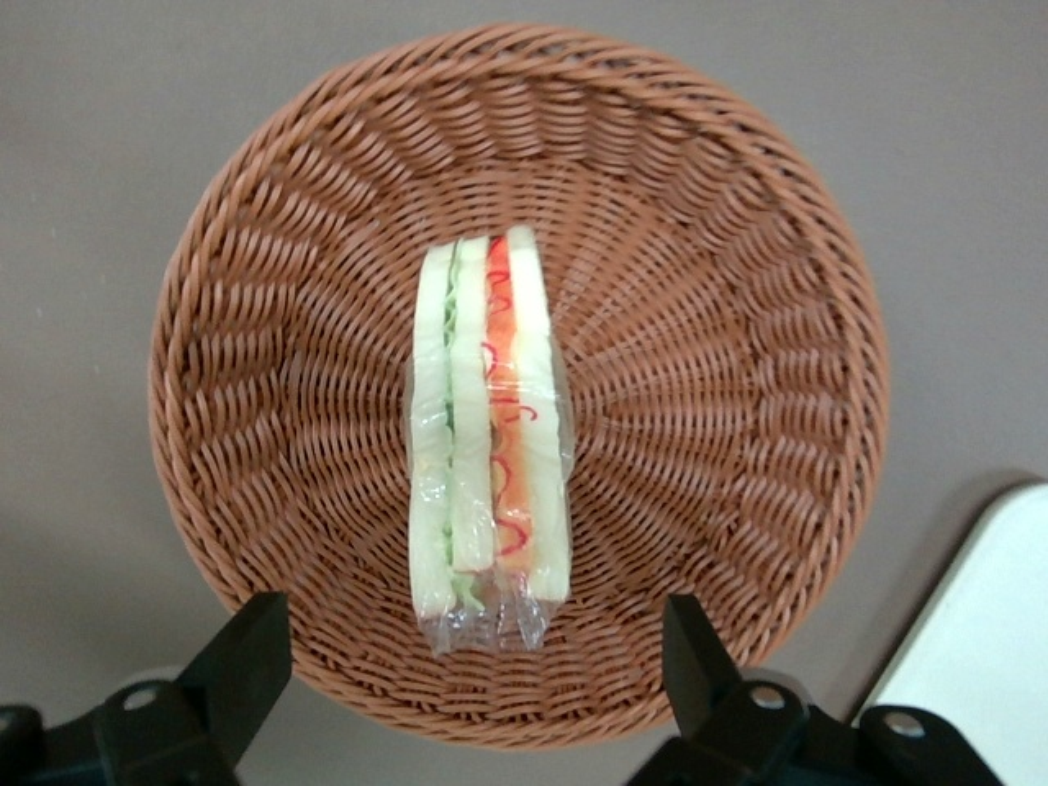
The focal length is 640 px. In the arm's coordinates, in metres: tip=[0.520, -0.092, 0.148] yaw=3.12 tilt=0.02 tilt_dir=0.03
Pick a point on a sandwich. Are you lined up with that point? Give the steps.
Sandwich: at (492, 426)
Where the gripper would land: (487, 568)
Offset right in the image: about 0.000 m
Offset up in the image: about 0.037 m
Image right, in the arm's axes = (cos(yaw), sin(yaw)) = (cos(3.12), sin(3.12)) = (-1.000, 0.022)
Image up, in the arm's axes = (-sin(yaw), cos(yaw)) = (-0.022, -1.000)
Move = offset right * image right + offset up * image up = 0.000 * (-1.000, 0.022) + 0.037 * (-0.022, -1.000) = (-0.001, -0.037) m
New position = tip + move = (0.520, -0.092) + (-0.001, -0.037) = (0.519, -0.129) m
Length of the move = sqrt((-0.001)^2 + (-0.037)^2) = 0.037 m
Lined up (within 0.02 m)? 0.037 >= 0.02, so no
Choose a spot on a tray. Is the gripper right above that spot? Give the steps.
Tray: at (981, 637)
Where the gripper would land: (487, 568)
Offset right in the image: about 0.241 m
Offset up in the image: about -0.098 m
Image right, in the arm's axes = (cos(yaw), sin(yaw)) = (cos(3.12), sin(3.12)) = (-1.000, 0.022)
Image up, in the arm's axes = (-sin(yaw), cos(yaw)) = (-0.022, -1.000)
Move = offset right * image right + offset up * image up = 0.241 * (-1.000, 0.022) + (-0.098) * (-0.022, -1.000) = (-0.239, 0.103) m
New position = tip + move = (0.520, -0.092) + (-0.239, 0.103) = (0.281, 0.011) m
Length of the move = sqrt((-0.239)^2 + 0.103^2) = 0.260 m
Lined up (within 0.02 m)? 0.260 >= 0.02, so no
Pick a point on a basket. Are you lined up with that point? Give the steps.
Basket: at (736, 328)
Where the gripper would land: (487, 568)
Offset right in the image: about 0.105 m
Offset up in the image: about 0.062 m
Image right, in the arm's axes = (cos(yaw), sin(yaw)) = (cos(3.12), sin(3.12)) = (-1.000, 0.022)
Image up, in the arm's axes = (-sin(yaw), cos(yaw)) = (-0.022, -1.000)
Move = offset right * image right + offset up * image up = 0.105 * (-1.000, 0.022) + 0.062 * (-0.022, -1.000) = (-0.106, -0.060) m
New position = tip + move = (0.520, -0.092) + (-0.106, -0.060) = (0.414, -0.152) m
Length of the move = sqrt((-0.106)^2 + (-0.060)^2) = 0.122 m
Lined up (within 0.02 m)? 0.122 >= 0.02, so no
